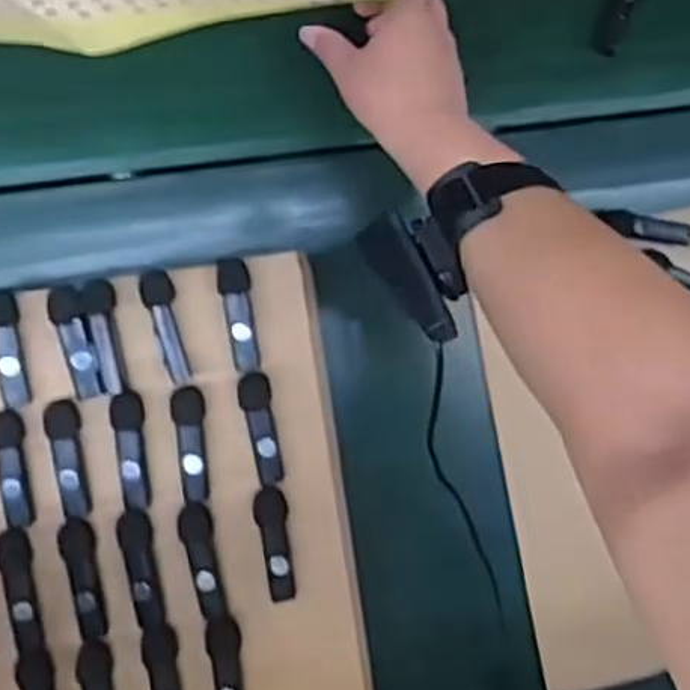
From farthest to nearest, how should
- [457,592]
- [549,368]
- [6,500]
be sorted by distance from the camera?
[457,592], [6,500], [549,368]

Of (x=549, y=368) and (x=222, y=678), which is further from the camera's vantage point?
(x=222, y=678)

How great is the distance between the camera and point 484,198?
430 millimetres

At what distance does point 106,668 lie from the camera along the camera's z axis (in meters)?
0.526

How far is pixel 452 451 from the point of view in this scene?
0.637 meters

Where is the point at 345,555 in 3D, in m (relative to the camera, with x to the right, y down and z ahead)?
(-0.001, 0.125, 0.573)

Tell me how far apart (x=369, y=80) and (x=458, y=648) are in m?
0.405

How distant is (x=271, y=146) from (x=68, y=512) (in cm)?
24.9

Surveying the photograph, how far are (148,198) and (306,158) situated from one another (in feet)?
0.352

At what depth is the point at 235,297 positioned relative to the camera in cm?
52.1

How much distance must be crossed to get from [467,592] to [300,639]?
0.154 m

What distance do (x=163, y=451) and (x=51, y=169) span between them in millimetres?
197

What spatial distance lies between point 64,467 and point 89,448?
0.055ft

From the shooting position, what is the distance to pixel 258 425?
527 millimetres

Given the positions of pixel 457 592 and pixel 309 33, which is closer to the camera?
pixel 309 33

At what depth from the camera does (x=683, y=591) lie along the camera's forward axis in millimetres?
325

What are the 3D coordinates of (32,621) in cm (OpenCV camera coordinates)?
(-17.3, 14.8, 51.4)

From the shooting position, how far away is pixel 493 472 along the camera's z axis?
618 mm

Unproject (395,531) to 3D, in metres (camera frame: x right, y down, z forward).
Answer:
(0.036, 0.135, 0.699)

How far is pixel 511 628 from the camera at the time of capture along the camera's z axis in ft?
2.079

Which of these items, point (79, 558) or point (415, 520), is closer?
point (79, 558)

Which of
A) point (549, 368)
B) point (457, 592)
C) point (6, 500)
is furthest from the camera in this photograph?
point (457, 592)

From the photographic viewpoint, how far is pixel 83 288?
50.1 centimetres
